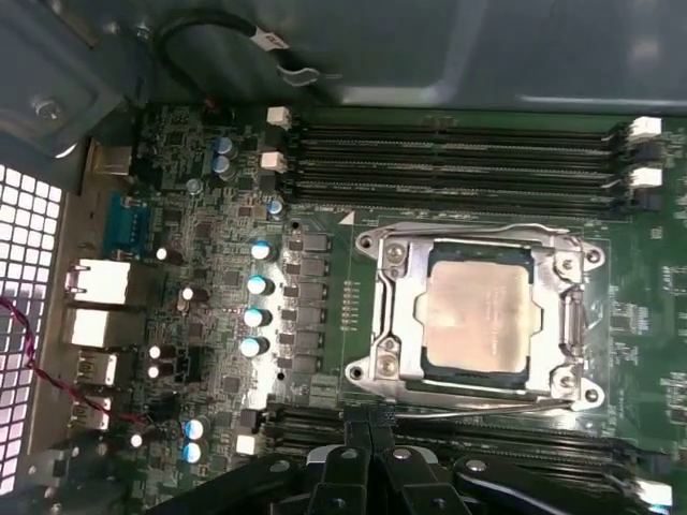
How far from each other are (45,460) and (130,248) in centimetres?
9.1

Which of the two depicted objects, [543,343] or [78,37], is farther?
[543,343]

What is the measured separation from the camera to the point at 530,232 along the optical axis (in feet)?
0.584

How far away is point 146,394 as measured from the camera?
18.7 centimetres

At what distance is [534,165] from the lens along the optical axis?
18.3 centimetres

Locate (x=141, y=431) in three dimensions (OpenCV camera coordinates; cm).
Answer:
(-8.6, 7.2, 17.8)

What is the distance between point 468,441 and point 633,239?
0.357 feet

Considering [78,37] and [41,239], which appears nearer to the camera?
[78,37]

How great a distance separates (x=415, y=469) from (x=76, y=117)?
155 mm

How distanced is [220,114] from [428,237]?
116mm

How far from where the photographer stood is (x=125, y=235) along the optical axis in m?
0.190

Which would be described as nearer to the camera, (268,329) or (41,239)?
(41,239)

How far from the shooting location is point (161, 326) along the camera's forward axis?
193 mm

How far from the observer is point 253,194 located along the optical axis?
0.646ft

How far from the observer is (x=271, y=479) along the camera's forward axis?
103 mm

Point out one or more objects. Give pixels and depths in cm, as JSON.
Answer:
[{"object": "cpu", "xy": [478, 311], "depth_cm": 17.2}, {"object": "motherboard", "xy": [216, 323], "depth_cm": 19.1}]

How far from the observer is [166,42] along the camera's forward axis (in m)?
0.154

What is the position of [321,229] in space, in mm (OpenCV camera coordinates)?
(-10, -15, 192)
